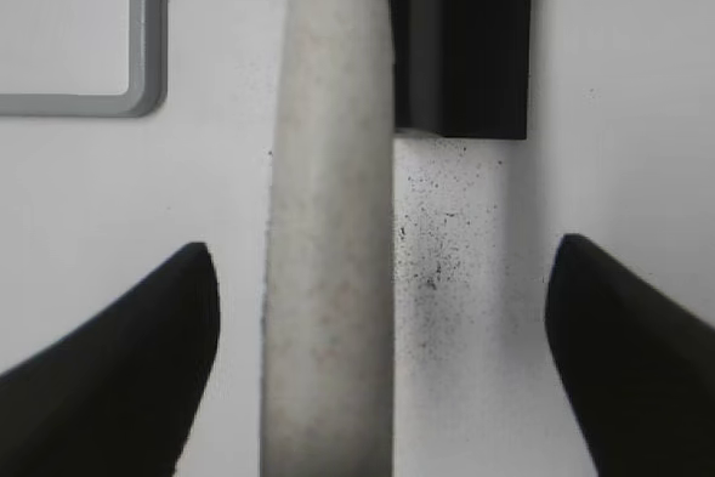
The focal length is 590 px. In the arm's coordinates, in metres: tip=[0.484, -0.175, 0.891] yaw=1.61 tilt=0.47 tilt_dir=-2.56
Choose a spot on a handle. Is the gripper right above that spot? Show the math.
Handle: at (330, 197)
Spot straight below the gripper: (385, 288)
Error right in the picture ≈ 0.002 m
Error up in the picture ≈ 0.022 m
Picture right, in the arm's axes = (cos(yaw), sin(yaw)) = (cos(1.61), sin(1.61)) = (-0.039, 0.999)
Picture up, in the arm's axes = (-sin(yaw), cos(yaw)) = (-0.999, -0.039)
Move = error right × picture right + error up × picture up = 0.002 × (-0.039, 0.999) + 0.022 × (-0.999, -0.039) = (-0.022, 0.001) m
New position = tip + move = (0.484, -0.175) + (-0.022, 0.001) = (0.462, -0.174) m
Distance to move = √((-0.022)² + 0.001²) = 0.022 m
Lined up (within 0.02 m)? 0.022 ≥ 0.02, so no
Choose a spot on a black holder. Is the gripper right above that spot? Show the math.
Black holder: at (463, 16)
Spot straight below the gripper: (385, 288)
Error right in the picture ≈ 0.005 m
Error up in the picture ≈ 0.076 m
Picture right, in the arm's axes = (cos(yaw), sin(yaw)) = (cos(1.61), sin(1.61)) = (-0.039, 0.999)
Picture up, in the arm's axes = (-sin(yaw), cos(yaw)) = (-0.999, -0.039)
Move = error right × picture right + error up × picture up = 0.005 × (-0.039, 0.999) + 0.076 × (-0.999, -0.039) = (-0.076, 0.002) m
New position = tip + move = (0.484, -0.175) + (-0.076, 0.002) = (0.408, -0.173) m
Distance to move = √((-0.076)² + 0.002²) = 0.076 m
Lined up (within 0.02 m)? 0.076 ≥ 0.02, so no
